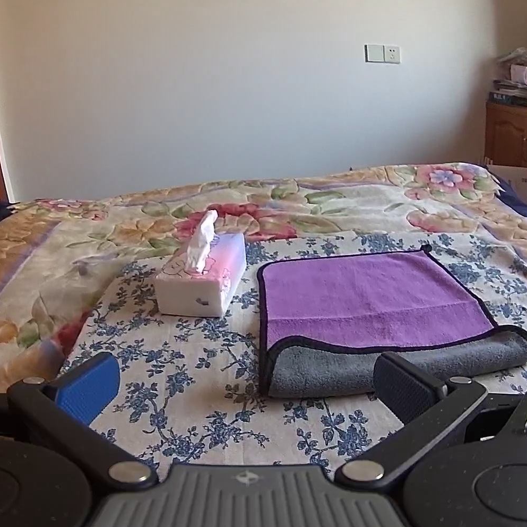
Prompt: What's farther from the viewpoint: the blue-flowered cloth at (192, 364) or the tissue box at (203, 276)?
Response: The tissue box.

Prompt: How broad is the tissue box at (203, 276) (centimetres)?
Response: 9.8 centimetres.

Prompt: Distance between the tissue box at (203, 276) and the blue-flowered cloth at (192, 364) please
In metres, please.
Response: 0.115 metres.

